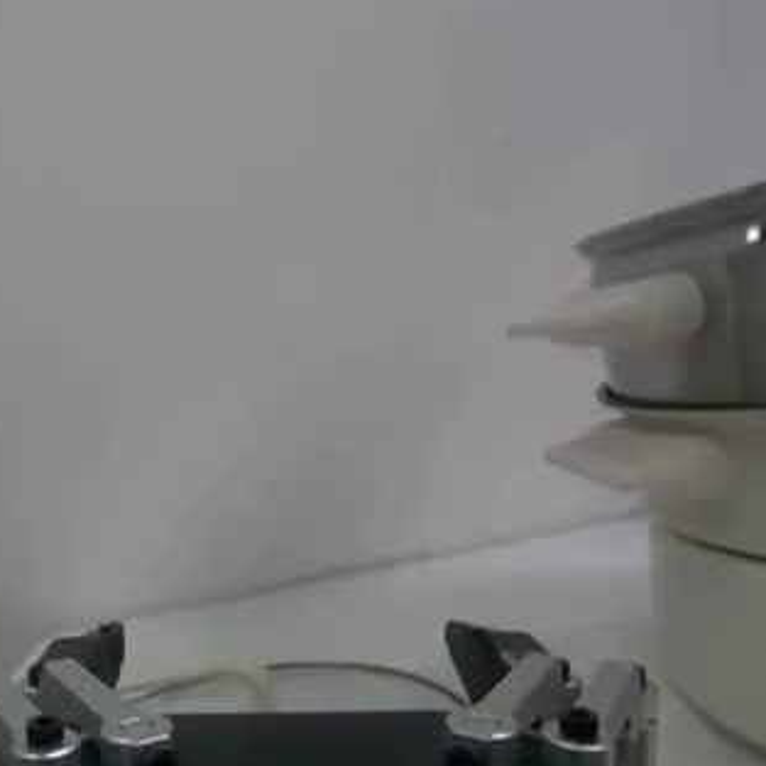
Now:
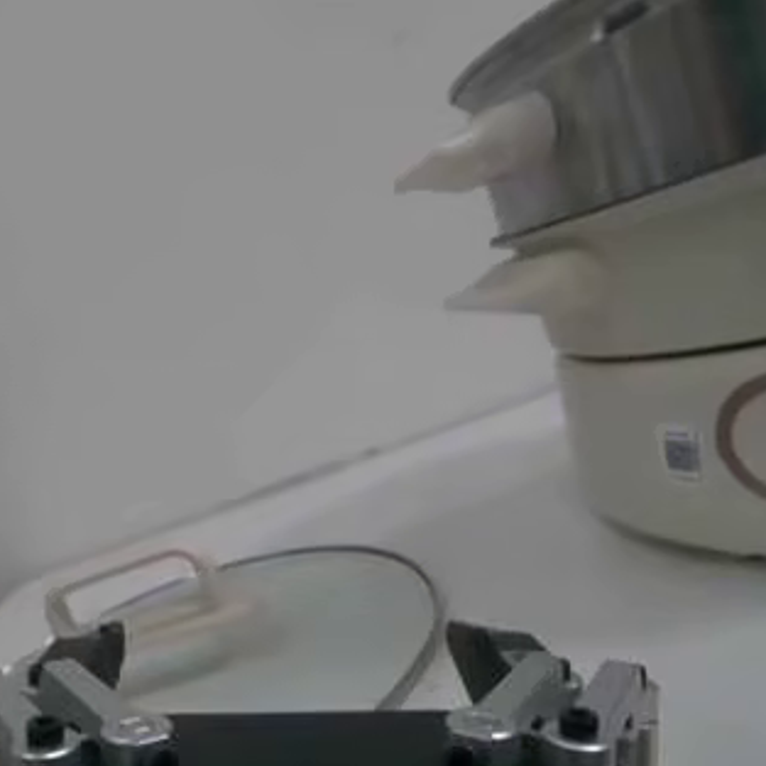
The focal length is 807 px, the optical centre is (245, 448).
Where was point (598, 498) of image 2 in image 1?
[685, 679]
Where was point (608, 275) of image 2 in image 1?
[737, 471]
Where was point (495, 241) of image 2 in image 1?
[602, 396]
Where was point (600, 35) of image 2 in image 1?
[756, 238]
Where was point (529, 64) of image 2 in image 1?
[678, 246]
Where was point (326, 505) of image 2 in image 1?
[376, 610]
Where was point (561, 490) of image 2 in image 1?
[634, 647]
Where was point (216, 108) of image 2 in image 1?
[311, 194]
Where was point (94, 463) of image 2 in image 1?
[140, 528]
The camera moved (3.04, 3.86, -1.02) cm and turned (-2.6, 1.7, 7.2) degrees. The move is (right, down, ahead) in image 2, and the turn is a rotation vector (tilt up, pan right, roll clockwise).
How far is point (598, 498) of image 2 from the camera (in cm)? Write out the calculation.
Same point in image 1: (685, 679)
Lens distortion: small
With the camera's turn undone = (685, 679) rotated by (2.6, -1.7, -7.2) degrees = (673, 583)
Parallax in y = 583 − 498 = 85 px
Pixels from centre = 583 − 448 = 135 px
Depth = (focal length × move down − pixels from centre × move ahead) ÷ parallax = (807 × 3.86 − 135 × (-1.02)) ÷ 85 = (3115.02 − (-137.7)) ÷ 85 = 3252.72 ÷ 85 = 38.3 cm
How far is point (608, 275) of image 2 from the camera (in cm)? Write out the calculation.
Same point in image 1: (737, 471)
Lens distortion: small
With the camera's turn undone = (737, 471) rotated by (2.6, -1.7, -7.2) degrees = (702, 375)
Parallax in y = 375 − 275 = 100 px
Pixels from centre = 375 − 448 = -73 px
Depth = (focal length × move down − pixels from centre × move ahead) ÷ parallax = (807 × 3.86 − (-73) × (-1.02)) ÷ 100 = (3115.02 − 74.46) ÷ 100 = 3040.56 ÷ 100 = 30.4 cm
